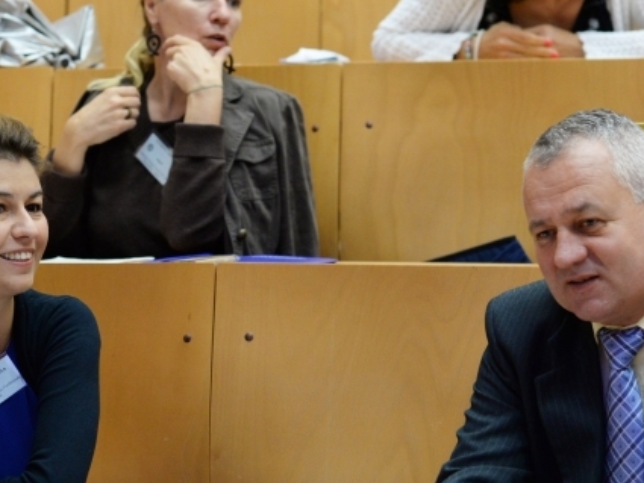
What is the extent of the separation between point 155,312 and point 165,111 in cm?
107

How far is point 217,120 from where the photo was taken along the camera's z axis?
589cm

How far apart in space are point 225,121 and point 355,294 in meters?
1.05

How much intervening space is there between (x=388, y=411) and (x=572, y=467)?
1157mm

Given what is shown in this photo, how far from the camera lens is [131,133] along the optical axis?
6.17 meters

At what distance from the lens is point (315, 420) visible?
5.03 m

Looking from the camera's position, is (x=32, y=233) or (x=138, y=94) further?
(x=138, y=94)

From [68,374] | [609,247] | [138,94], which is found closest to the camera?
[609,247]

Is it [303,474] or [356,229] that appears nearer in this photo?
[303,474]

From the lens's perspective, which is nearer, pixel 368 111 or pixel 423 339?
pixel 423 339

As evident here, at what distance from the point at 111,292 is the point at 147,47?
1273 millimetres

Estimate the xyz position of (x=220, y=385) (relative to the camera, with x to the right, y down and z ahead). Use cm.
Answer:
(-17, 25, 514)

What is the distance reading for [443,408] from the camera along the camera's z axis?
4902 mm

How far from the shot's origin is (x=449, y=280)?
4923mm

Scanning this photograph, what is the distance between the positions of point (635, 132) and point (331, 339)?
4.18 feet

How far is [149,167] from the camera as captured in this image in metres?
6.07

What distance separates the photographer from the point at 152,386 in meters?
5.20

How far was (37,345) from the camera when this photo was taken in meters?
4.49

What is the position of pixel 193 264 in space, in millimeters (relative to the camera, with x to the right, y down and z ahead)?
(-223, 39, 5181)

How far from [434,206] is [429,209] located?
0.01 m

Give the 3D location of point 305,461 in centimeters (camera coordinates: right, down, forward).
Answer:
(-3, 37, 503)

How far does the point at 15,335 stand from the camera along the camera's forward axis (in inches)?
180

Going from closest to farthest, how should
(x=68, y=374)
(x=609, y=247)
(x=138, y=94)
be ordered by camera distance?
(x=609, y=247) < (x=68, y=374) < (x=138, y=94)
